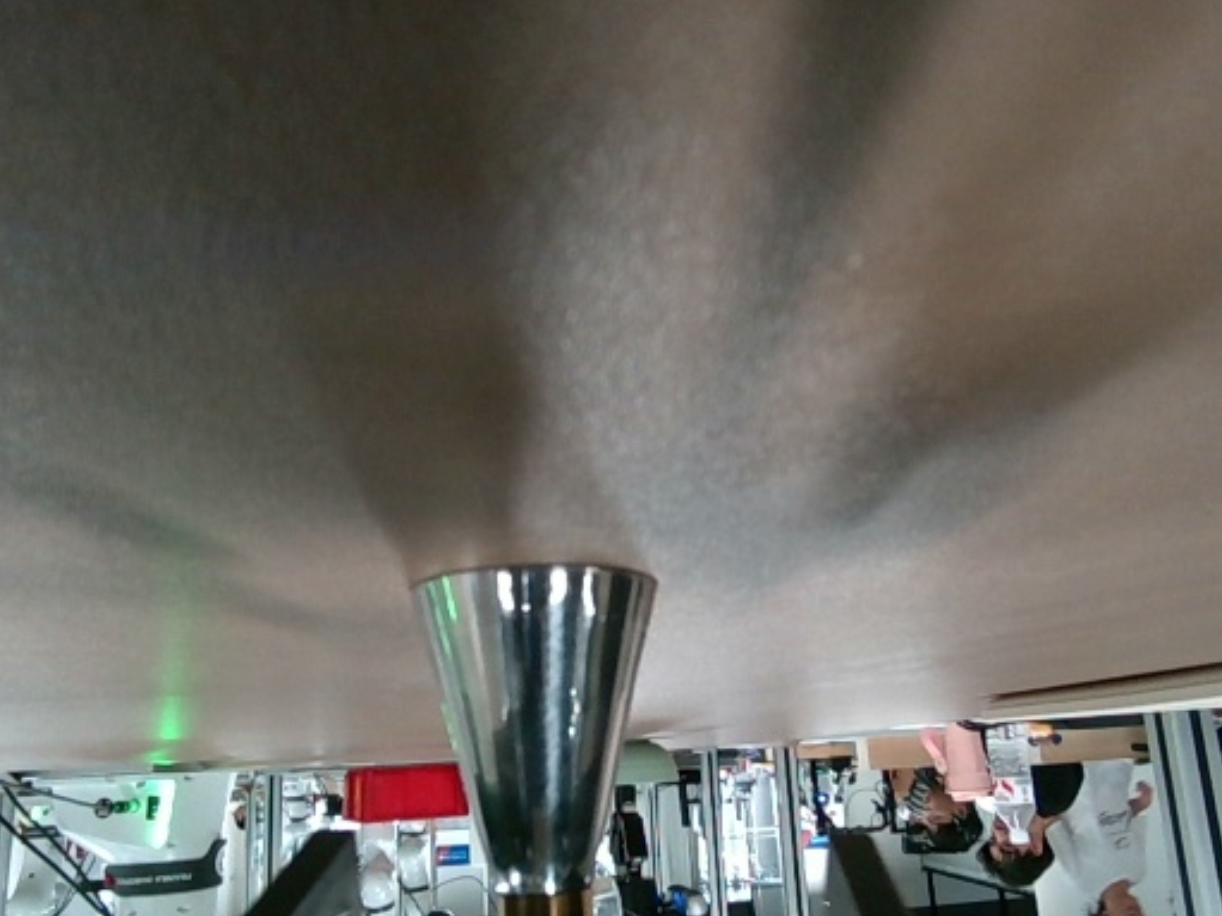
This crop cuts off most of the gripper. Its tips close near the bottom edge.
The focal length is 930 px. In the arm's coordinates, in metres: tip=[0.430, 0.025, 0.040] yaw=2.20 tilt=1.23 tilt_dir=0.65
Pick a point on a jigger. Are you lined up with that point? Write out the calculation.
Jigger: at (534, 730)
Going straight down, the gripper lands at: (573, 609)
Gap right in the picture: about -0.005 m
Gap up in the picture: about 0.030 m (measured in the arm's xy plane; from this camera angle, the point appears below the landing spot)
Picture right, in the arm's axes = (cos(yaw), sin(yaw)) = (cos(2.20), sin(2.20)) = (-0.589, 0.808)
Picture up, in the arm's axes = (-sin(yaw), cos(yaw)) = (-0.808, -0.589)
Move = gap right * picture right + gap up * picture up = -0.005 * (-0.589, 0.808) + 0.030 * (-0.808, -0.589) = (-0.021, -0.022) m
New position = tip + move = (0.430, 0.025) + (-0.021, -0.022) = (0.409, 0.003) m
Length of the move = sqrt((-0.021)^2 + (-0.022)^2) = 0.030 m
Lined up (within 0.02 m)? 0.030 >= 0.02, so no
